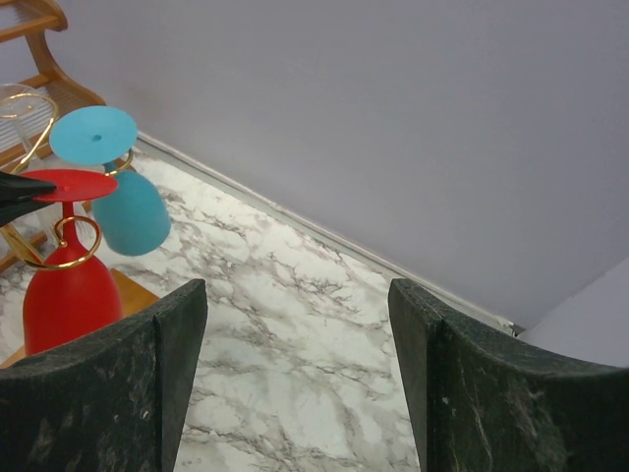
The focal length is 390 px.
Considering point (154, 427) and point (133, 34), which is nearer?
point (154, 427)

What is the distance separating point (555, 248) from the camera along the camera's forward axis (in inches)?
23.97

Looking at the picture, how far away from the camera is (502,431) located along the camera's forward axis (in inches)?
2.57

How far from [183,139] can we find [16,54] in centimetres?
30.2

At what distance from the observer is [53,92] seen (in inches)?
26.85

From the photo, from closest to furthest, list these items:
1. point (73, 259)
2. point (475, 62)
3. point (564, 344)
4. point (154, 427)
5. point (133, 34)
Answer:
point (154, 427)
point (73, 259)
point (475, 62)
point (564, 344)
point (133, 34)

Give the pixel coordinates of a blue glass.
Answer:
[126, 211]

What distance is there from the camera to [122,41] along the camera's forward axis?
719 mm

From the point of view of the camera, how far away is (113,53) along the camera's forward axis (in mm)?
748

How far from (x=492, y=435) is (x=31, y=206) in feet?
1.045

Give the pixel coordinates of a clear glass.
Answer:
(18,116)

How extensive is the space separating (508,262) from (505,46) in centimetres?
35.9

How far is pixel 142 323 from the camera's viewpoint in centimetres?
9.8

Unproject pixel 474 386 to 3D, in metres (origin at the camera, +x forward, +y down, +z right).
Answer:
(0.074, 0.029, 0.030)

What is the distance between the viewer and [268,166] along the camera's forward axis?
768 millimetres

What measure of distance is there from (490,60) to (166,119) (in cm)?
62.7

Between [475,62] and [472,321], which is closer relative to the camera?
[472,321]

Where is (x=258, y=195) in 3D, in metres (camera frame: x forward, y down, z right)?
(0.828, -0.091, -0.123)

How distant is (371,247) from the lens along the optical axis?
793 millimetres
